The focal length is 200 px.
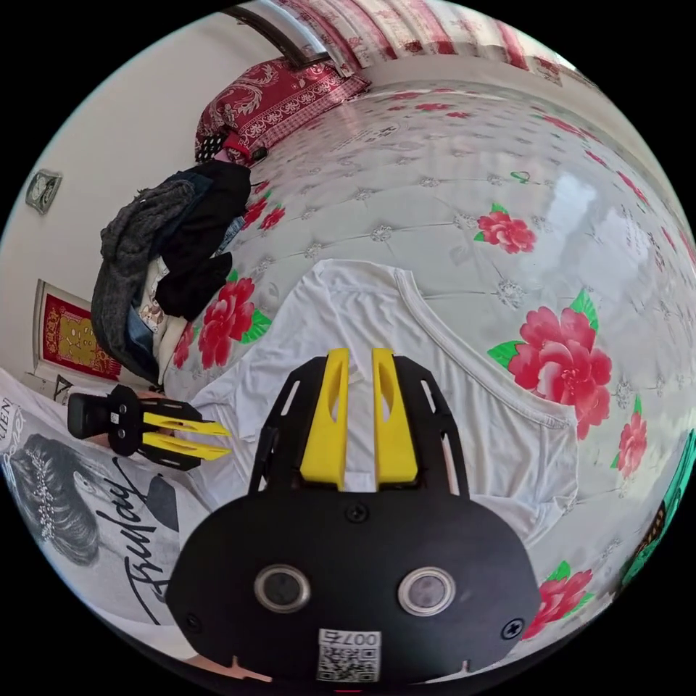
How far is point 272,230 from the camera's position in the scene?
389 mm

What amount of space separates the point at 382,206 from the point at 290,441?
0.35m

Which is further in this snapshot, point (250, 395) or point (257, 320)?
point (257, 320)

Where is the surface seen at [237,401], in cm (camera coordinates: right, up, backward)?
(-17.5, -6.7, -28.6)

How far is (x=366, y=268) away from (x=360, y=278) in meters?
0.02

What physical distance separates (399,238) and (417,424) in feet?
0.86

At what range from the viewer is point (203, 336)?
39.6 centimetres

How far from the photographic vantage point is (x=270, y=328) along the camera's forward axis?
287mm

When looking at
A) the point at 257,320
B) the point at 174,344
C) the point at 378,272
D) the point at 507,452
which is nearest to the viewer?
the point at 507,452

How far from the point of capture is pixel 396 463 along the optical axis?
0.200ft

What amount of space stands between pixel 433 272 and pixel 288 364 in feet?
0.70

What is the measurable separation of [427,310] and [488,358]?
8.2cm

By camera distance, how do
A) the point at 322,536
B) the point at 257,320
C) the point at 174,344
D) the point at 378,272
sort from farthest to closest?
the point at 174,344 > the point at 257,320 > the point at 378,272 > the point at 322,536

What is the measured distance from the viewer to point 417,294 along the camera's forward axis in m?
0.22

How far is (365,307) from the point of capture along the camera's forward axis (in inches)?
9.34

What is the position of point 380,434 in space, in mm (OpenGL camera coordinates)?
(11, -28, -71)

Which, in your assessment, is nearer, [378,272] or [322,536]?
[322,536]

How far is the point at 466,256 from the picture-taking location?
20.5cm

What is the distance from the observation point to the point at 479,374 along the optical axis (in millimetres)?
173

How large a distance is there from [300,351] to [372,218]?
234 mm

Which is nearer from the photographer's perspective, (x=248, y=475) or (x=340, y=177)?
(x=248, y=475)

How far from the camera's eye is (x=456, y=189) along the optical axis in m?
0.23

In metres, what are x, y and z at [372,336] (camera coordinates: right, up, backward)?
(0.025, 0.025, -0.225)
